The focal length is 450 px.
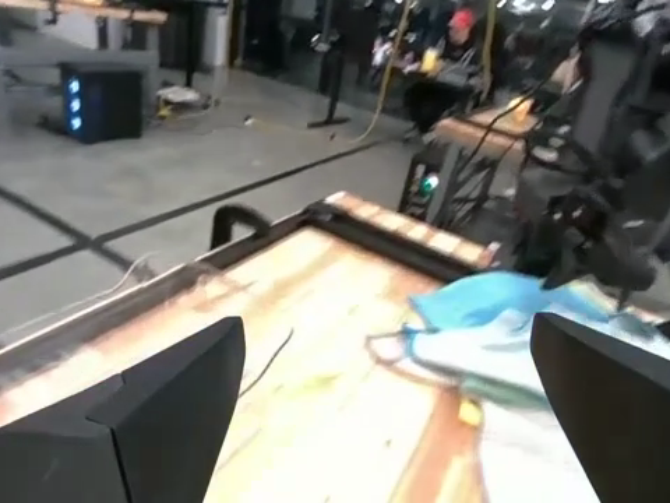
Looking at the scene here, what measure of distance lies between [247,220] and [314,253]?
0.113 metres

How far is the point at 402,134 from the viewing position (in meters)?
4.953

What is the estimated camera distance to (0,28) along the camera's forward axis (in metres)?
2.835

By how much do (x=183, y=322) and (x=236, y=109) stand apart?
4574 mm

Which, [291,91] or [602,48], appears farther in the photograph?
[291,91]

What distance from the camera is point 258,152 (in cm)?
371.2

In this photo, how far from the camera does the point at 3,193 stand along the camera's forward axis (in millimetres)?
2372

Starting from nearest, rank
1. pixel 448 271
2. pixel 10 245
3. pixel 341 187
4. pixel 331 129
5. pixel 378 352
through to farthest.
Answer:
1. pixel 378 352
2. pixel 448 271
3. pixel 10 245
4. pixel 341 187
5. pixel 331 129

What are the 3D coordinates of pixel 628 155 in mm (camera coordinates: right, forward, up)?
(256, 385, 83)

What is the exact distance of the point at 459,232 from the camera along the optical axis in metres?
2.667

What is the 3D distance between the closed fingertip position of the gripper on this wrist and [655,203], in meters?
0.369

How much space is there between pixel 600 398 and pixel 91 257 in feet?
7.433

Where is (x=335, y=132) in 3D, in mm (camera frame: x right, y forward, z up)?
(9, 4749, 1249)

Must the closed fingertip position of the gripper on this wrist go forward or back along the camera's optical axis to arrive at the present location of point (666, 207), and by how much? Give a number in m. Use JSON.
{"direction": "forward", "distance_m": 0.254}

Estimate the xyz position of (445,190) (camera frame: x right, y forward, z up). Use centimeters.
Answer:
(53.6, 217.4, 29.3)

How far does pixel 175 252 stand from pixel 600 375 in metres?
2.298

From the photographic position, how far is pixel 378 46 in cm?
446.6

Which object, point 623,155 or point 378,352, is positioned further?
point 378,352

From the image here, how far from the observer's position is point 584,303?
1.815 feet

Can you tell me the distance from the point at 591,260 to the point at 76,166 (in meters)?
3.076

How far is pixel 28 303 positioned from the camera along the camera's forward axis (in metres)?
1.711

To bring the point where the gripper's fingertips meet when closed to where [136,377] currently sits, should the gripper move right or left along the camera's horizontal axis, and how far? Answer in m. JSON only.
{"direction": "left", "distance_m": 0.045}

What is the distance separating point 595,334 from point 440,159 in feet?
9.108

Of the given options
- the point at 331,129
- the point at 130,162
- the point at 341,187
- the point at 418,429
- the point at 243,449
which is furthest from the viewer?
the point at 331,129

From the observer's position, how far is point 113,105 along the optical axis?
320.5 cm

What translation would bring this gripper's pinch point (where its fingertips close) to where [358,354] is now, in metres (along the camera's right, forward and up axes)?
(0.014, 0.407, -0.097)

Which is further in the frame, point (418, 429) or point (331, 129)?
point (331, 129)
